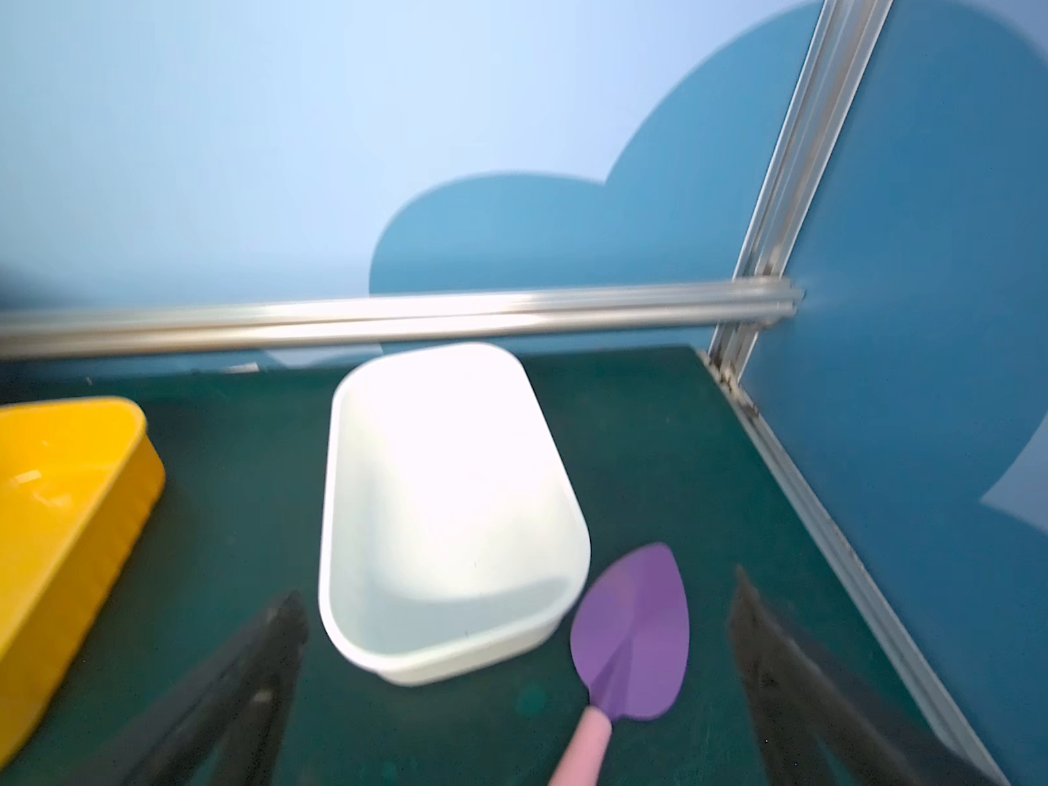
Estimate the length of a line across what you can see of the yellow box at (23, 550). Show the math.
True span: about 23.9 cm
Endpoints: (23, 405), (23, 741)
Apparent span = 741 - 405 = 336 px
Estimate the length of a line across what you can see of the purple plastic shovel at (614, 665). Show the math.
True span: about 7.0 cm
Endpoints: (573, 659), (683, 675)
Apparent span = sqrt((683 - 573)^2 + (675 - 659)^2) = 111 px
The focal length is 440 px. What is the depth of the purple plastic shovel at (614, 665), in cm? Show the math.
Distance from the camera = focal length * true span / apparent span = 440 * 7.0 / 111 = 27.7 cm
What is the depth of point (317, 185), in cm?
38.6
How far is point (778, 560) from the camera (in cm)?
34.7
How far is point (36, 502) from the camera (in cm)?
37.1
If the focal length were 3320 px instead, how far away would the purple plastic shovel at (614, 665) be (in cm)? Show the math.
Distance from the camera = focal length * true span / apparent span = 3320 * 7.0 / 111 = 209.4 cm
